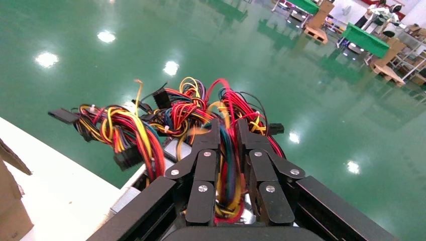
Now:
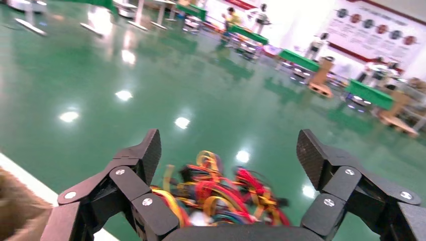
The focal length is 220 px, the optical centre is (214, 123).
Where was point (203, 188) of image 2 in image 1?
[181, 112]
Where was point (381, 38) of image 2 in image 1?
out of view
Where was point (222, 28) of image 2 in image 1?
out of view
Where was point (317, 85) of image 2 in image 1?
[313, 30]
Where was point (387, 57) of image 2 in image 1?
[391, 0]
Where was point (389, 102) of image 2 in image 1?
[384, 50]
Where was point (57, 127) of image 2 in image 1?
[30, 66]
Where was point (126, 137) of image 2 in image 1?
[110, 80]
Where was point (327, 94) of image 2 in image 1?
[322, 39]
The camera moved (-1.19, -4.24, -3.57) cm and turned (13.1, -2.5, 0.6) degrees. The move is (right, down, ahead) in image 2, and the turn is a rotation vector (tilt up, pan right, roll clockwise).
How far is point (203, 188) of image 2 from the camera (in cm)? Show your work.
Match in image 1: (181, 112)
Lens distortion: small
With the camera's turn undone = (181, 112) rotated by (-13.1, 2.5, -0.6) degrees = (191, 163)
Parallax in y = 163 - 188 = -25 px
Pixels from centre = 163 - 123 = 40 px
Depth = (focal length * move down - pixels from centre * move ahead) / parallax = (220 * (-4.24) - 40 * (-3.57)) / (-25) = (-932.8 - (-142.8)) / (-25) = -790 / (-25) = 31.6 cm
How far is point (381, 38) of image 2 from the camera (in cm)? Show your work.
Match in image 1: out of view, so can't triangulate
Depth by eye ≈ 362.5 cm
